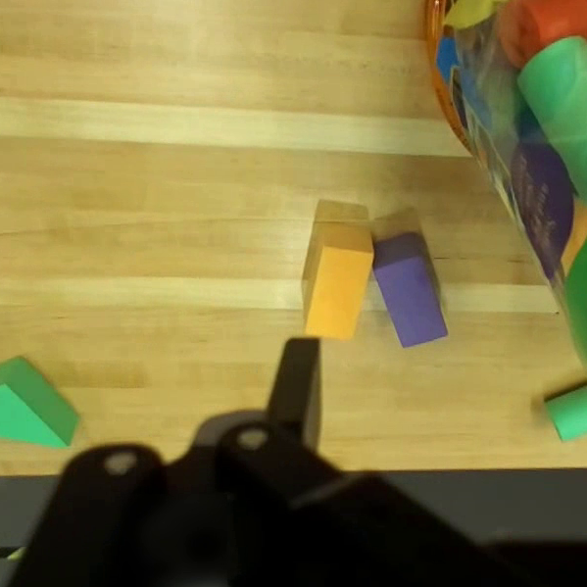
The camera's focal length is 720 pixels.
Which direction, left or right, in the image should the green triangular block seen at <1, 404> be carried to place it onto the purple block seen at <402, 262>?
Answer:
right
To move the green triangular block seen at <1, 404> onto the spot of the purple block seen at <402, 262> by the shortest path, which way does it go in the image, right or left?
Answer:
right
